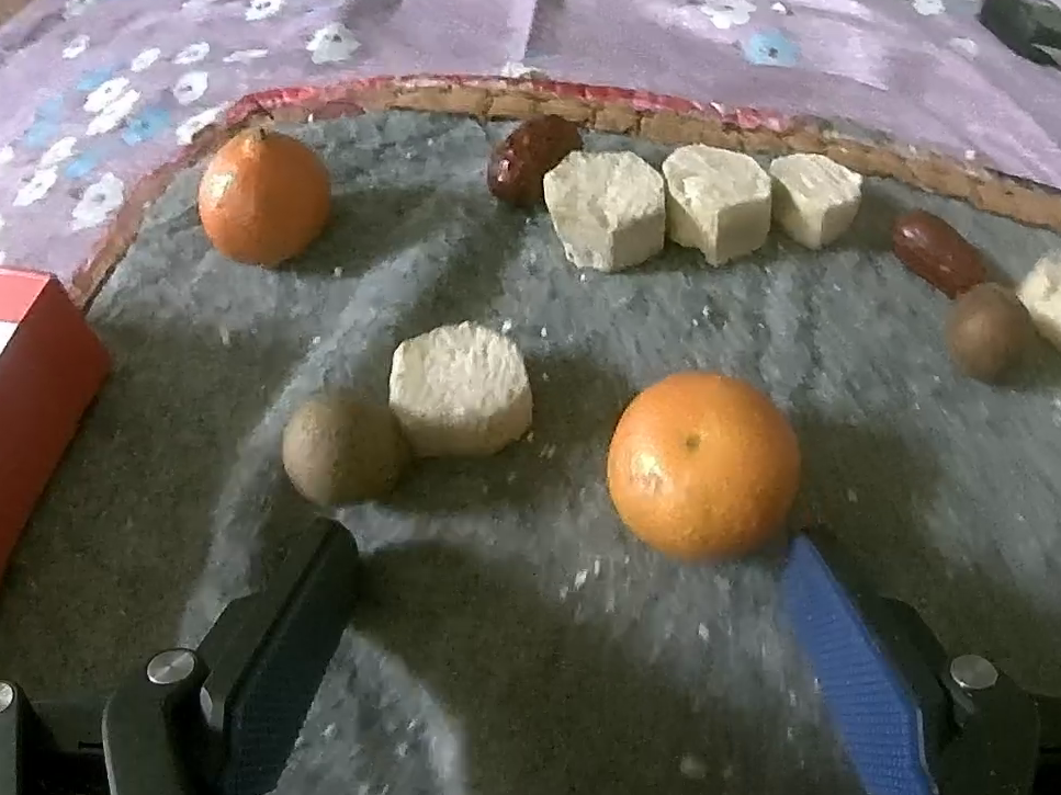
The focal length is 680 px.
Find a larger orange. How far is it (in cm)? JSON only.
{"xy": [701, 456], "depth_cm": 10.7}
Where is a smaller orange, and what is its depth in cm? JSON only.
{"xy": [262, 189], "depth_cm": 14.2}
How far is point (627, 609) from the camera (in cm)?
11.6
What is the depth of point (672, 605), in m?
0.116
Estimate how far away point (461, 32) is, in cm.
24.4
